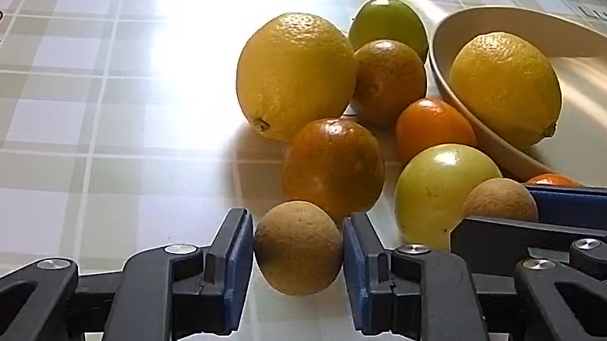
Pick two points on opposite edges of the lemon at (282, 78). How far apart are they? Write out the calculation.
True size ≈ 5.5 cm
Endpoints: (238, 99), (350, 46)
Size in the image = √((350 − 238)² + (99 − 46)²) = 124 px
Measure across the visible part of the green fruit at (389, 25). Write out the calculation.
True size ≈ 4.2 cm
Endpoints: (353, 20), (426, 32)
Size in the image = √((426 − 353)² + (32 − 20)²) = 74 px
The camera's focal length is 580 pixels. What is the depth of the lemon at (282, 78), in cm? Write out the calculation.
Depth = focal length × true size / size in the image = 580 × 5.5 / 124 = 25.7 cm
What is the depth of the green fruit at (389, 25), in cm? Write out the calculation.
Depth = focal length × true size / size in the image = 580 × 4.2 / 74 = 32.9 cm
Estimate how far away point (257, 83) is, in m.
0.244
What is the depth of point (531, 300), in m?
0.081
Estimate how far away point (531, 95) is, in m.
0.262
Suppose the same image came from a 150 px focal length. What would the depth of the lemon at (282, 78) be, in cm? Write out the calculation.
Depth = focal length × true size / size in the image = 150 × 5.5 / 124 = 6.7 cm
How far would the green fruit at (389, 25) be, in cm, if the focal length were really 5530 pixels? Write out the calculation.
Depth = focal length × true size / size in the image = 5530 × 4.2 / 74 = 313.9 cm
